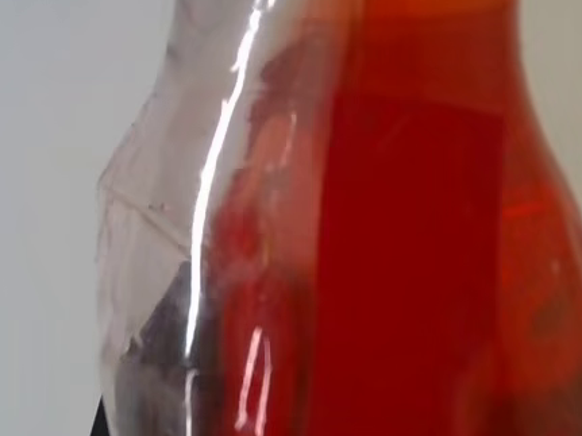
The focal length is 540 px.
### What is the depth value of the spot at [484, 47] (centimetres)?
19.2 centimetres

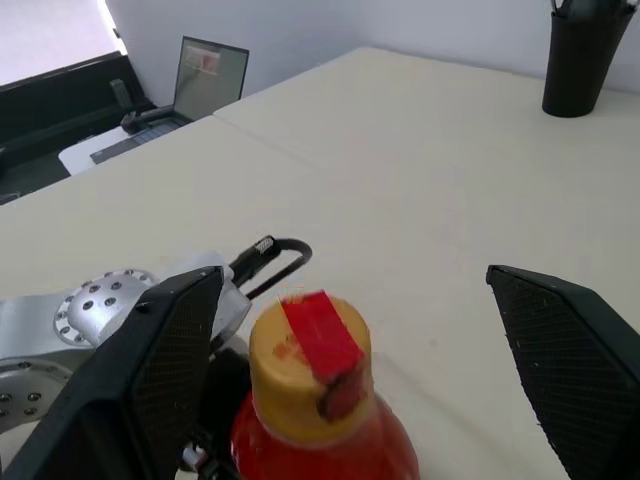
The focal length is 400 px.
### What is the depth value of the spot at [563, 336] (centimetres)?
7.3 centimetres

